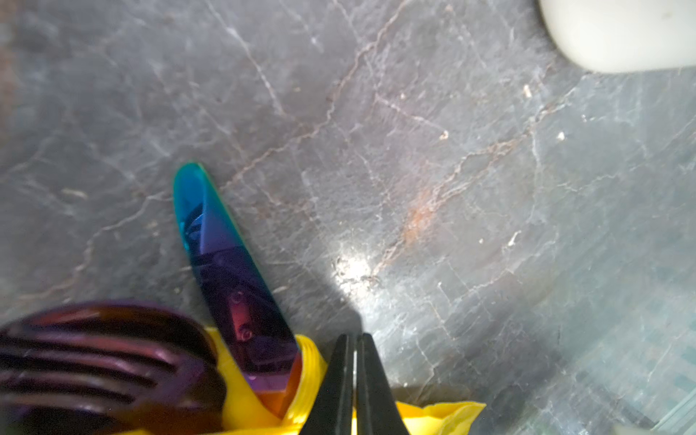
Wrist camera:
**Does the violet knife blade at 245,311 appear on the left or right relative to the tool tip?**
Left

